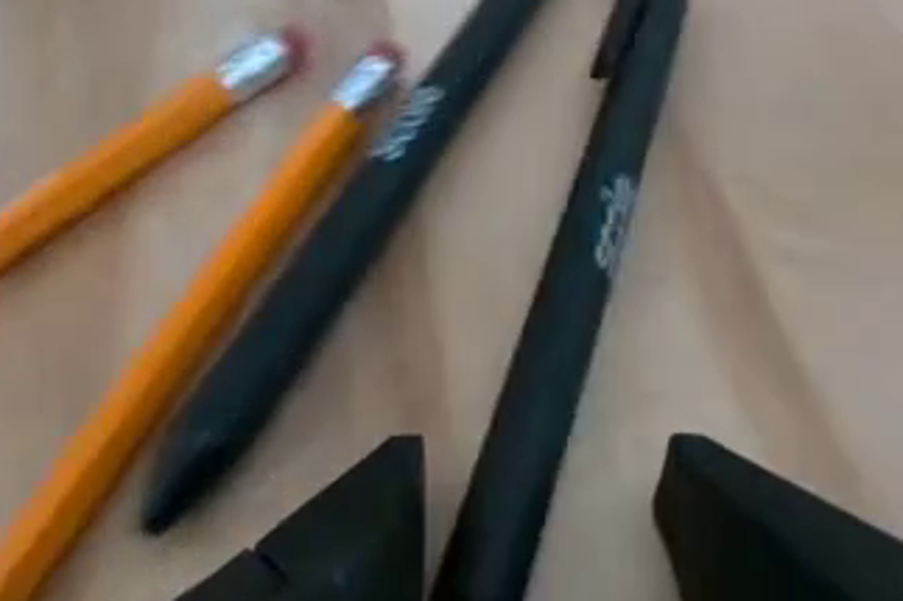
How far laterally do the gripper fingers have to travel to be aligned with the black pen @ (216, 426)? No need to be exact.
Best guess: 4 centimetres to the left.
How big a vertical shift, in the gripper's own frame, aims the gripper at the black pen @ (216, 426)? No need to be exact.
About 1 centimetre up.
